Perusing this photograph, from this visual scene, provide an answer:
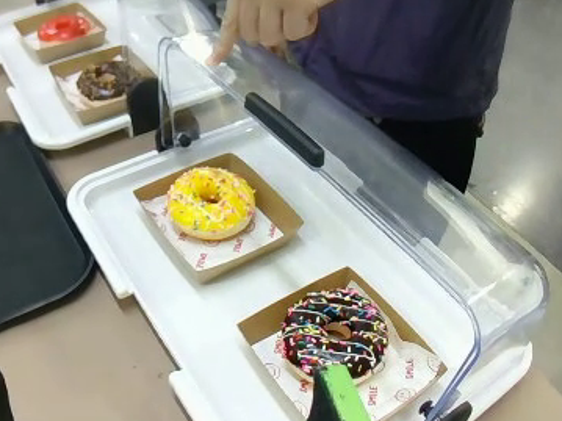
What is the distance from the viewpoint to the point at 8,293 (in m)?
0.519

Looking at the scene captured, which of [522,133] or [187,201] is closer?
[187,201]

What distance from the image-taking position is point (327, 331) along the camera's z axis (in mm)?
475

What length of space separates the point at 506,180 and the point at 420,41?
1416 mm

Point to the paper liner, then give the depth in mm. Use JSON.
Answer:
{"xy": [266, 240], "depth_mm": 593}

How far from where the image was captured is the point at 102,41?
878 millimetres

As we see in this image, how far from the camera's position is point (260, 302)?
1.760ft

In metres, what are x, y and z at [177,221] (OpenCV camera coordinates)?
(-0.106, 0.011, 0.575)

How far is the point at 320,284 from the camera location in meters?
0.521

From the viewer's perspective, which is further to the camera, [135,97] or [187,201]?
[135,97]

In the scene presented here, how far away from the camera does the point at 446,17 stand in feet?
2.176

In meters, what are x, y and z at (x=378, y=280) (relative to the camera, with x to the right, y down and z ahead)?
(0.100, 0.071, 0.568)

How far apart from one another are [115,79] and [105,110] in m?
0.065

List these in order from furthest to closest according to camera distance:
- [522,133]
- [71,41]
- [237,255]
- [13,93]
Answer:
[522,133] > [71,41] > [13,93] > [237,255]

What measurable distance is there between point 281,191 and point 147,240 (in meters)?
0.166

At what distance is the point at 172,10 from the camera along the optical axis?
651 mm

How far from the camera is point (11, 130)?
0.706 m

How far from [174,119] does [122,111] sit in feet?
0.467
